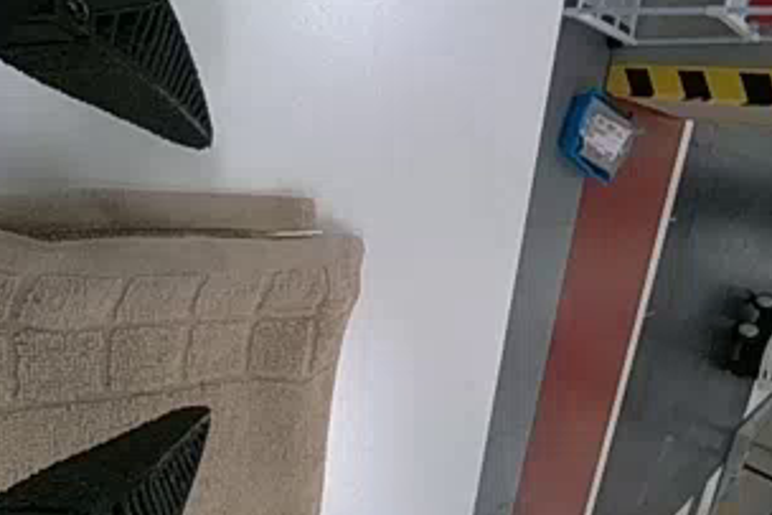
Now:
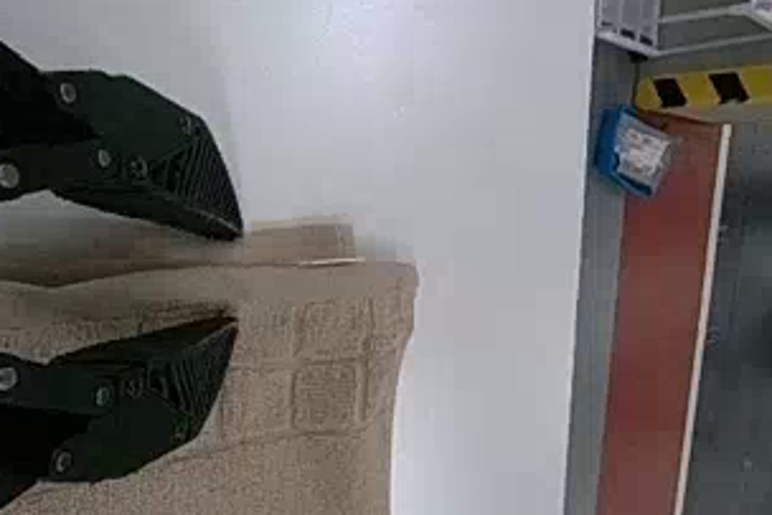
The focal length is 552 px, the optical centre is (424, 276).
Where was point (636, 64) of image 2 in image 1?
[610, 50]
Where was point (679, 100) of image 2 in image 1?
[647, 91]
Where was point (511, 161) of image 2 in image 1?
[468, 149]
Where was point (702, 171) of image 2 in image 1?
[660, 162]
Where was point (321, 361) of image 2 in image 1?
[278, 318]
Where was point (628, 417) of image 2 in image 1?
[562, 389]
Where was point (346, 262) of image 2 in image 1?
[306, 235]
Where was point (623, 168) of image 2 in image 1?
[585, 152]
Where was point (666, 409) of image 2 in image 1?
[598, 385]
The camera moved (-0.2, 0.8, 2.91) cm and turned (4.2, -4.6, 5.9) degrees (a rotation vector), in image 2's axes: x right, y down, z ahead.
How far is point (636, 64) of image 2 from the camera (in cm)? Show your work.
Same point in image 1: (610, 50)
Lens distortion: small
With the camera's turn undone = (610, 50) rotated by (-4.2, 4.6, -5.9) degrees = (632, 70)
Parallax in y = 70 − 64 = 6 px, too small to triangulate
Depth ≈ 189.1 cm
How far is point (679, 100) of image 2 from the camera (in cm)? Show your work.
Same point in image 1: (647, 91)
Lens distortion: small
With the camera's turn undone = (647, 91) rotated by (-4.2, 4.6, -5.9) degrees = (676, 105)
Parallax in y = 105 − 100 = 5 px, too small to triangulate
Depth ≈ 184.7 cm
